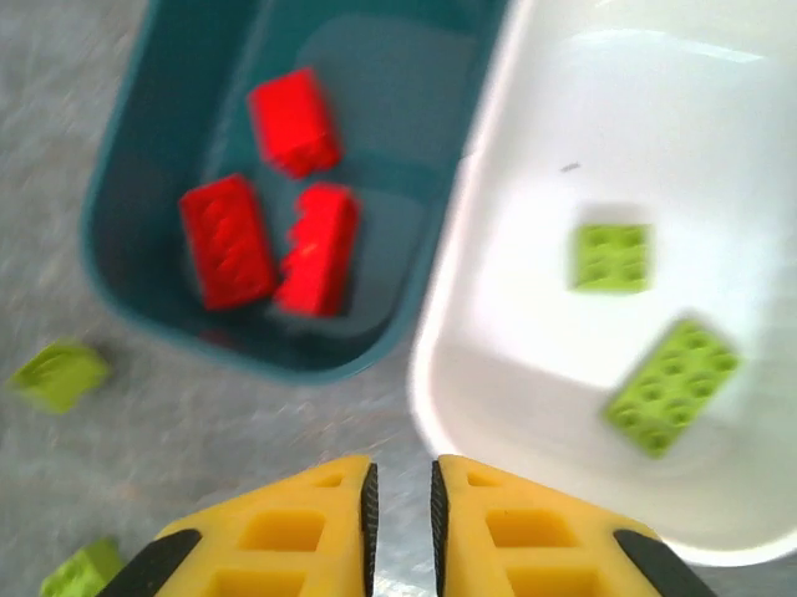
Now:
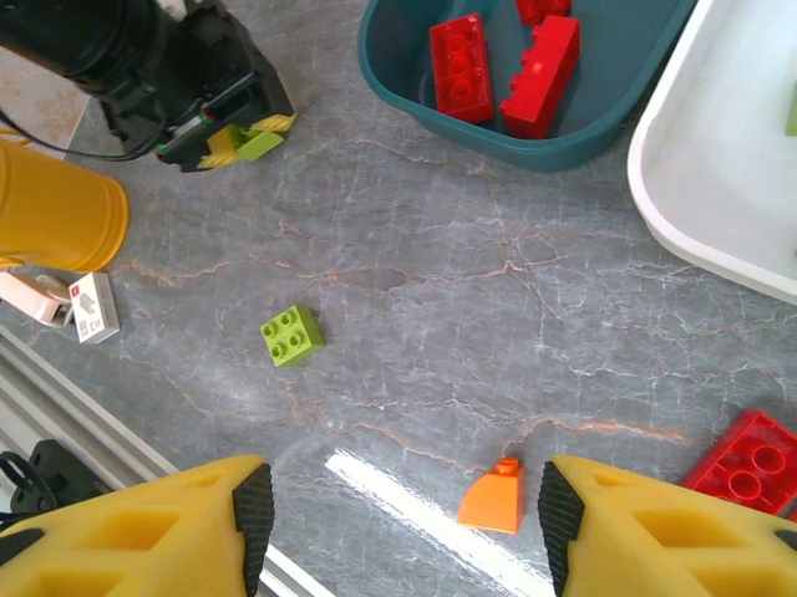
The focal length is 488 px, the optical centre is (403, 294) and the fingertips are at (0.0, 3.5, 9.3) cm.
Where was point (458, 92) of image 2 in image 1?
[227, 275]
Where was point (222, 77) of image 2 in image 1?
out of view
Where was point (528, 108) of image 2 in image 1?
[305, 300]
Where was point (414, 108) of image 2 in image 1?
[169, 335]
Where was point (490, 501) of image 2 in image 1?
out of view
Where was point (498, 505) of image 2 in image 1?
out of view
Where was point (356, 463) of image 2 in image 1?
out of view
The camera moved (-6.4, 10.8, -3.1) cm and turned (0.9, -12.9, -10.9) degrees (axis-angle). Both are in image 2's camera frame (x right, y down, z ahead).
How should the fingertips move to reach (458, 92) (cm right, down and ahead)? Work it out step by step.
In image 1: (227, 275)
Lens distortion: small
Corrected for the turn = (227, 275) rotated by (-0.9, 12.9, 10.9) degrees = (349, 262)
Disparity in y = 262 - 92 = 170 px
Pixels from centre = 262 - 294 = -32 px
Depth = (focal length * move down - pixels from centre * move ahead) / disparity = (488 * 10.8 - (-32) * (-3.1)) / 170 = (5270.4 - 99.2) / 170 = 5171.2 / 170 = 30.4 cm
Right of the camera = (x - centre x) * depth / focal length = (458 - 403) * 30.4 / 488 = 3.4 cm
Down from the camera = (y - centre y) * depth / focal length = (92 - 294) * 30.4 / 488 = -12.6 cm
From the fingertips = (right, down, depth) - fingertips = (3.4, -12.6, 30.4) - (0.0, 3.5, 9.3) = (3.4, -16.1, 21.1) cm
Between the fingers? no
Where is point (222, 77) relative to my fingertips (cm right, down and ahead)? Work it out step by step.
In image 1: out of view, so can't triangulate
Estimated depth ~ 27.2 cm
Right of the camera ~ -10.2 cm
Down from the camera ~ -12.2 cm
From the fingertips = (right, down, depth) - fingertips = (-10.2, -12.2, 27.2) - (0.0, 3.5, 9.3) = (-10.2, -15.7, 17.9) cm
Between the fingers? no
